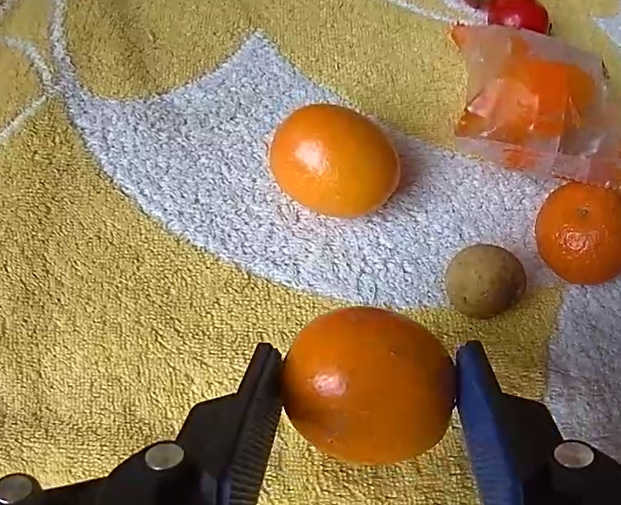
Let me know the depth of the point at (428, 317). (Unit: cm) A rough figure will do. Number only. 18
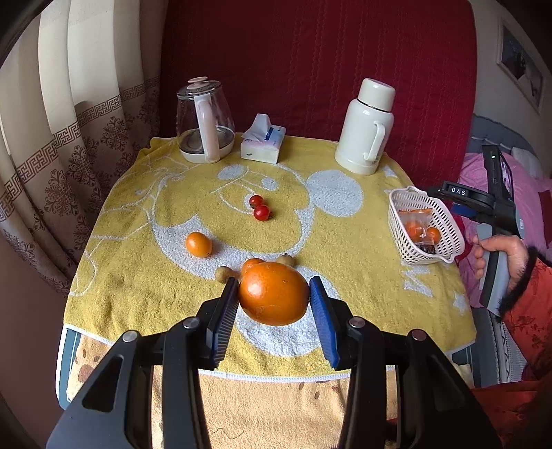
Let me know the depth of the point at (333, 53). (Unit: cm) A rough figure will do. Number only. 69
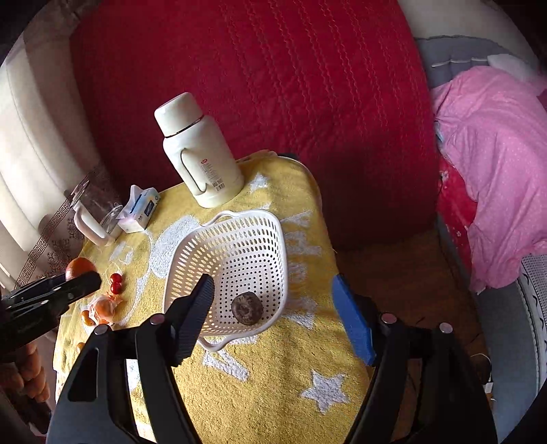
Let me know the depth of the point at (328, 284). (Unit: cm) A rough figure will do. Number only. 27
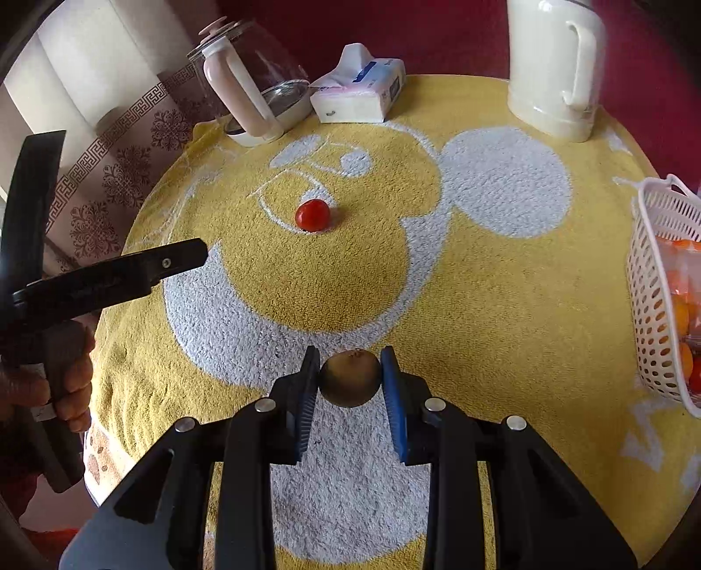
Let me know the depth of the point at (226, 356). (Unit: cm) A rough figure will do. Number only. 20
